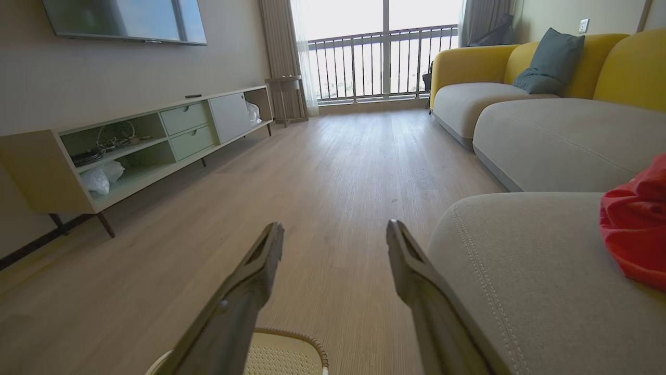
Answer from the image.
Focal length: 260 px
Who is nearer to the camera, the spot at (156, 93) or the spot at (173, 165)?
=> The spot at (173, 165)
Estimate the distance that separates the spot at (58, 228) and the spot at (219, 196).
=> ~0.75m
Check whether the distance from the camera to the spot at (219, 196) is below 2.6m. Answer yes or no.
=> Yes
Estimate the distance from the camera to the spot at (354, 62).
=> ~3.37m
